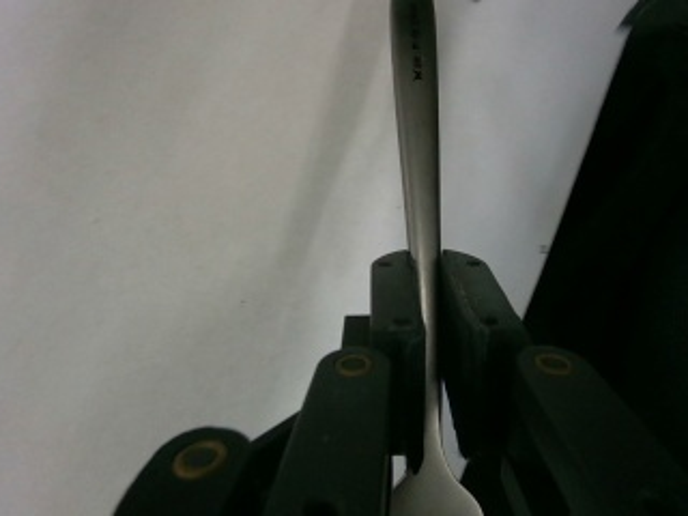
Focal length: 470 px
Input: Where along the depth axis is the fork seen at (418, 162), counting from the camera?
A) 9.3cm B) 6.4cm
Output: A
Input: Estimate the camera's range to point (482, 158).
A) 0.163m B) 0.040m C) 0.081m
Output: A
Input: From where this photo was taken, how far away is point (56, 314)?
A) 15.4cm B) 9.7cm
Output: A
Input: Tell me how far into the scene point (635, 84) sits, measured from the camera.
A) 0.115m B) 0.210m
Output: B
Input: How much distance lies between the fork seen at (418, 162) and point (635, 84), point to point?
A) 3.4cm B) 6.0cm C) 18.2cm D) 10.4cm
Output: C
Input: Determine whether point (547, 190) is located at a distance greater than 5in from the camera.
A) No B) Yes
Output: B
